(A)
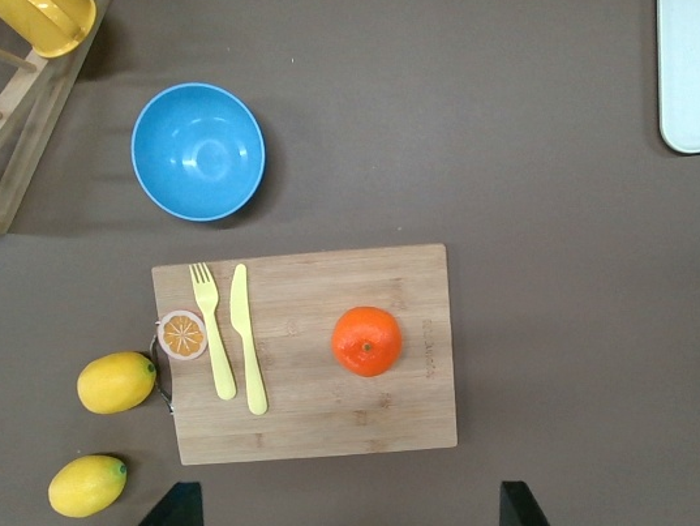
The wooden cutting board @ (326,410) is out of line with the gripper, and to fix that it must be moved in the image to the right.
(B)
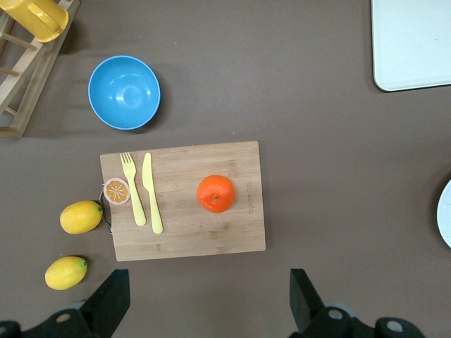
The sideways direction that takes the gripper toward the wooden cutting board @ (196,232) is left.
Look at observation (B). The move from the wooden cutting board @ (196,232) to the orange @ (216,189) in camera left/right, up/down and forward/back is 2 inches to the right, 4 inches up and 3 inches back.
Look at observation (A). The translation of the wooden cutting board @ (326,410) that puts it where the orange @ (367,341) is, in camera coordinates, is 2 inches to the right, 3 inches up and 3 inches back.
